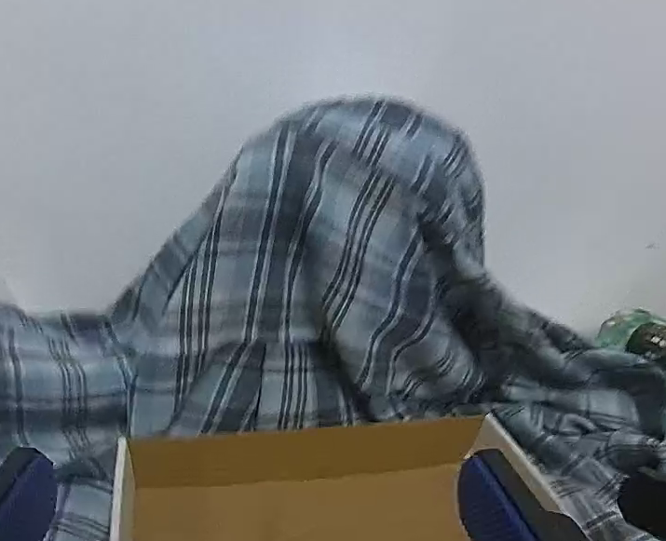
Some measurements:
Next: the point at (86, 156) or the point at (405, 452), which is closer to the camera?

point at (405, 452)

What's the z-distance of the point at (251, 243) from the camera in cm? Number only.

31.6

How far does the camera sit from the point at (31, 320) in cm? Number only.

36.3

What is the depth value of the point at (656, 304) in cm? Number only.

66.1

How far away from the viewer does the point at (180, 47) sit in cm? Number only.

41.5

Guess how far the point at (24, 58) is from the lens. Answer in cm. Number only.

38.0

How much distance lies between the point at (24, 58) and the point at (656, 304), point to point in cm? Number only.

74.8

